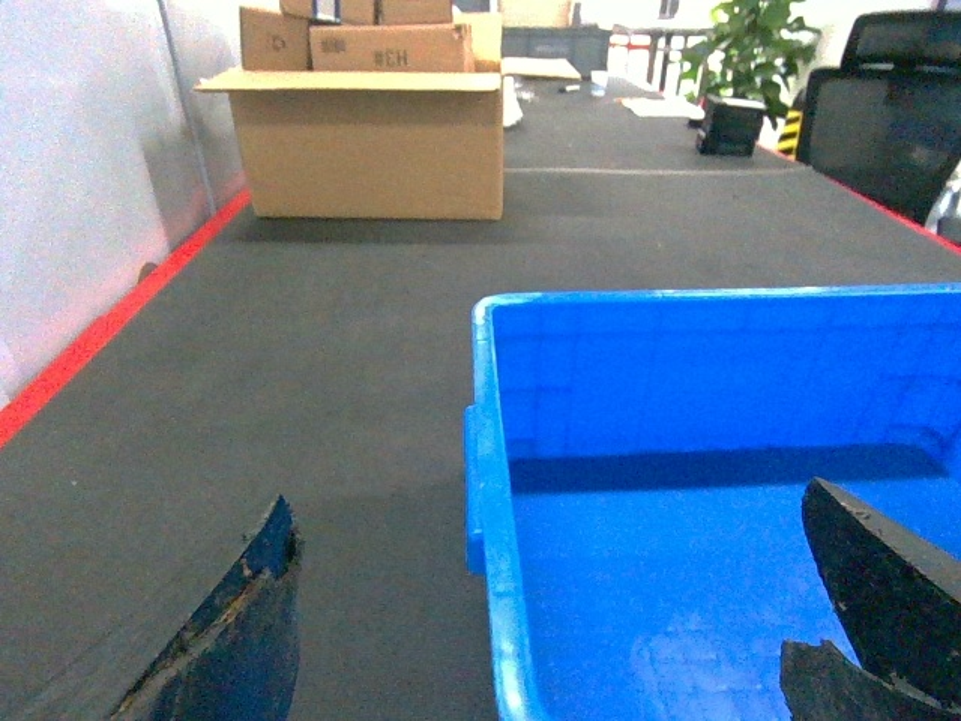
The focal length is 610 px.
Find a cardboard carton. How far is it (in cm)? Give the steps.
Pixel: (398, 48)
Opposite edges: (311, 48), (470, 48)
Size in pixels = 470 - 311 = 159 px
True size ≈ 26.5 cm
Distance from the camera = focal length × true size / size in pixels = 610 × 26.5 / 159 = 101.7 cm
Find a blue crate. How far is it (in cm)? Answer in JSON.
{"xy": [649, 431], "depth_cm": 53.3}
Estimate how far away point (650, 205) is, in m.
1.211
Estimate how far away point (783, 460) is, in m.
0.542
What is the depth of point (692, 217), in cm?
116.0
